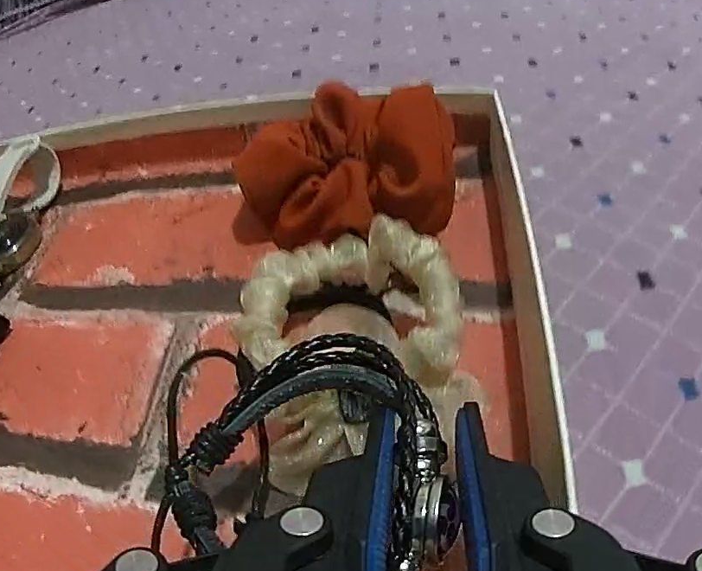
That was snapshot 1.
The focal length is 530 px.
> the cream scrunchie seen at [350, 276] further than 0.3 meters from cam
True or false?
False.
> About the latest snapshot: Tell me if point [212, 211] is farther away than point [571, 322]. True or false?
True.
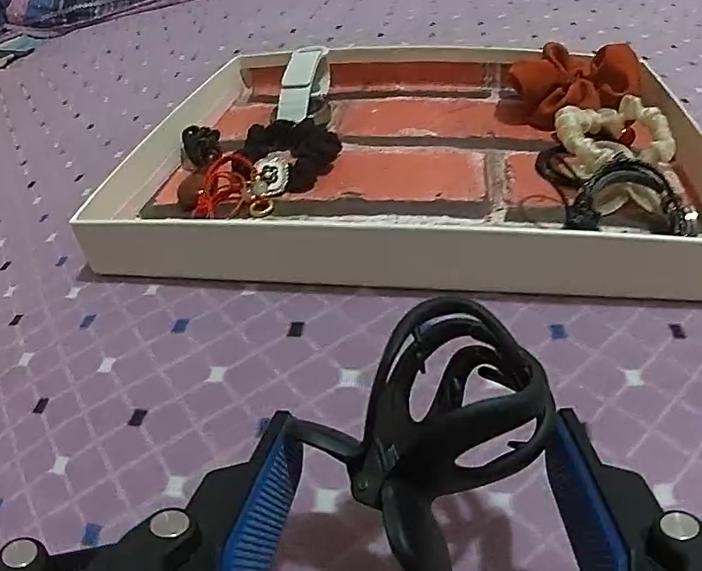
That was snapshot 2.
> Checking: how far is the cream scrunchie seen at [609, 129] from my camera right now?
0.283 meters.
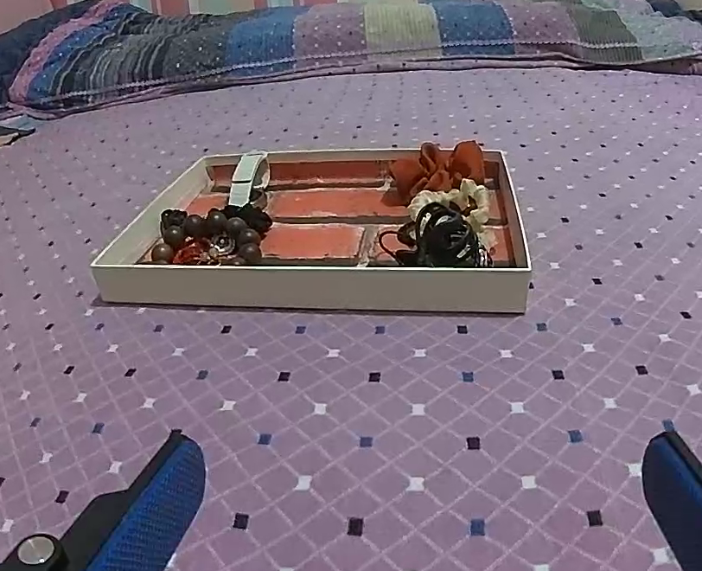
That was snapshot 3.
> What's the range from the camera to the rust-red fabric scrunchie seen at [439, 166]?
0.513 meters.
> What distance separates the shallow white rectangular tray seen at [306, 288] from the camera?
0.364 meters.
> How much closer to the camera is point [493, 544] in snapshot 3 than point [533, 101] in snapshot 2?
0.122 meters.
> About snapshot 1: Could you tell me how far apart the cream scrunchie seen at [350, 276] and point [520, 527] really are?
0.109 meters.
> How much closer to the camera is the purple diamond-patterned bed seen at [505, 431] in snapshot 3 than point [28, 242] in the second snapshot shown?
0.050 meters.
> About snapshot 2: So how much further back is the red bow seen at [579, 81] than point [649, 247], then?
0.127 meters.
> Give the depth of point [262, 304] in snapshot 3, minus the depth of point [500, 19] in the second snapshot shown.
-0.163 meters.
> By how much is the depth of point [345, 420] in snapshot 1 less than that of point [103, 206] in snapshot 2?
0.130 meters.
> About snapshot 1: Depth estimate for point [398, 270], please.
0.162 meters.
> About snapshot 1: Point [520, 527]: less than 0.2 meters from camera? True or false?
True.
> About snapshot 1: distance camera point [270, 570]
0.065 meters.
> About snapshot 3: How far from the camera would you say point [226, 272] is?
0.368 meters.
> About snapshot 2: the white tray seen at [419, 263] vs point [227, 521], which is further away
The white tray seen at [419, 263].
